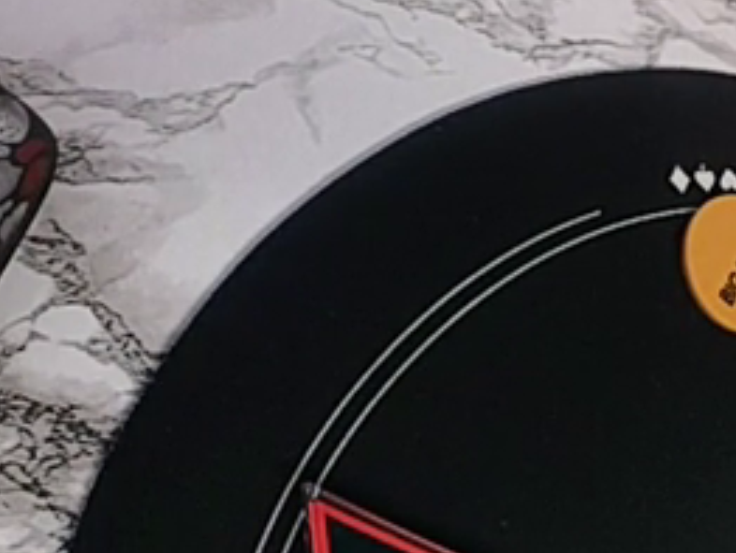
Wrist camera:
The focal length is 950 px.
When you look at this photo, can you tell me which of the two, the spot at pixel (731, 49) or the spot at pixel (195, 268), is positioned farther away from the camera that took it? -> spot at pixel (731, 49)
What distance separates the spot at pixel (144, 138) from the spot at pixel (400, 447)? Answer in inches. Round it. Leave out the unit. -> 4
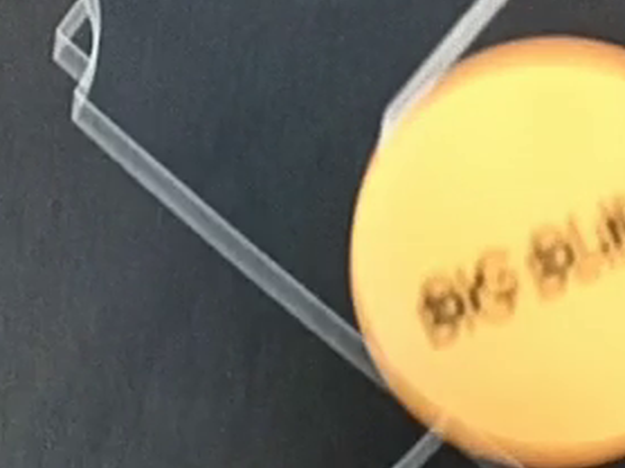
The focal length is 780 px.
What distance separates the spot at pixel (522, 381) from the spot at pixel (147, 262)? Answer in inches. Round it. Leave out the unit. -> 2
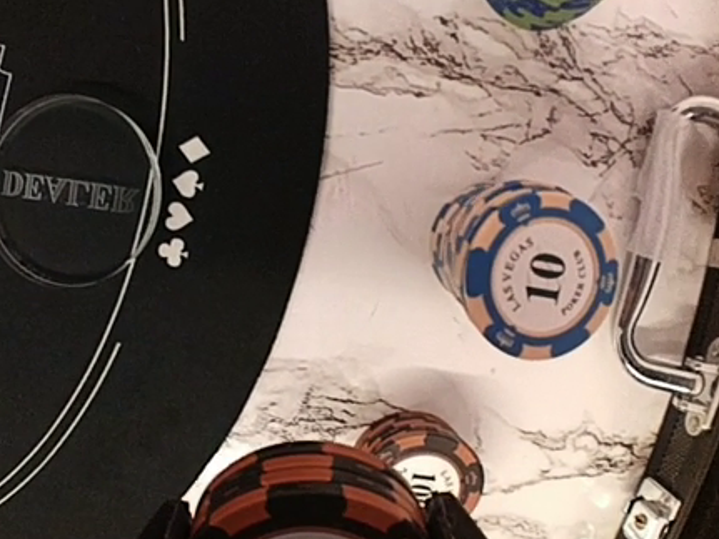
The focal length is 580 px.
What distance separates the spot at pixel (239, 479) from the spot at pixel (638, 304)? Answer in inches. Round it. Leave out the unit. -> 6
